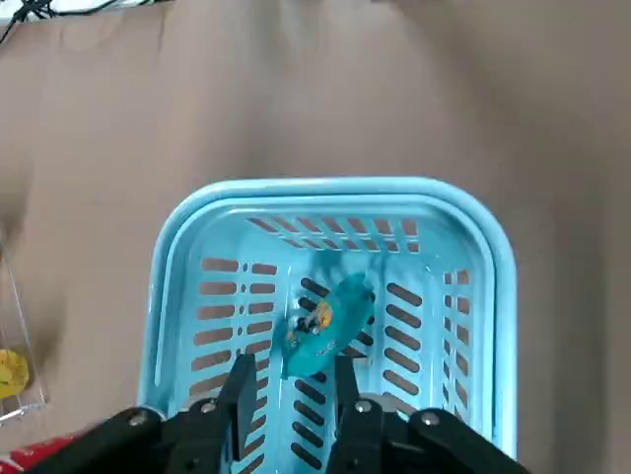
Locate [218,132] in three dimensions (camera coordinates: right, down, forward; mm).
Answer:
(-123, -132, 477)

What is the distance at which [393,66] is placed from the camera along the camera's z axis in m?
0.423

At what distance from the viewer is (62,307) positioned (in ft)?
1.688

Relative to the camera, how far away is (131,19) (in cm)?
54.1

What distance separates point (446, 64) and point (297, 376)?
37.0 cm

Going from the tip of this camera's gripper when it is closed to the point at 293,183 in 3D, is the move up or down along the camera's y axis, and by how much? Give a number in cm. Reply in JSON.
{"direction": "up", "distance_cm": 9.1}

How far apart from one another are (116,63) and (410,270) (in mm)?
496

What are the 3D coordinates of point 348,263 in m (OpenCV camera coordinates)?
(0.034, 0.026, 0.406)

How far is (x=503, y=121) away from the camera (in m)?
0.383

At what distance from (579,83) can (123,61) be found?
56.3cm

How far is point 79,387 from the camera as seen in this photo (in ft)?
1.612

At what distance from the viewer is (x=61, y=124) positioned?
0.555 m

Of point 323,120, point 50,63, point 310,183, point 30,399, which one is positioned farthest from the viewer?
point 50,63

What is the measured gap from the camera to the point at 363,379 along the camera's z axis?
386mm

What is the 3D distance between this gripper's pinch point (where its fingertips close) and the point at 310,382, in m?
0.267

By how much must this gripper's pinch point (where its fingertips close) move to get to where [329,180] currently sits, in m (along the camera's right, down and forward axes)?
(0.017, -0.092, 0.090)

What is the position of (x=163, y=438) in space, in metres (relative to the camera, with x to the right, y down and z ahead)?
(-0.041, 0.054, 0.102)

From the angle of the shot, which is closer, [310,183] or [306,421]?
[310,183]

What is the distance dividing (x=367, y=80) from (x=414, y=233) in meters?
0.224

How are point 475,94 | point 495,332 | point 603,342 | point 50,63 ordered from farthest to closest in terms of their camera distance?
point 50,63 → point 475,94 → point 603,342 → point 495,332

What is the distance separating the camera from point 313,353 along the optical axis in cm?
37.1

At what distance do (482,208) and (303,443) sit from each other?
0.317m

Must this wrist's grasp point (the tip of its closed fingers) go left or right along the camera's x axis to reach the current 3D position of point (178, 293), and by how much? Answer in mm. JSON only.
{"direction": "left", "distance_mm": 92}

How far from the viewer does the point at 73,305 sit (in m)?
0.509

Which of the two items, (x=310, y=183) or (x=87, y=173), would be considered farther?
(x=87, y=173)

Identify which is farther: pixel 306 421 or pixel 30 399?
pixel 30 399

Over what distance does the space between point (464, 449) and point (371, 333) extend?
0.995 ft
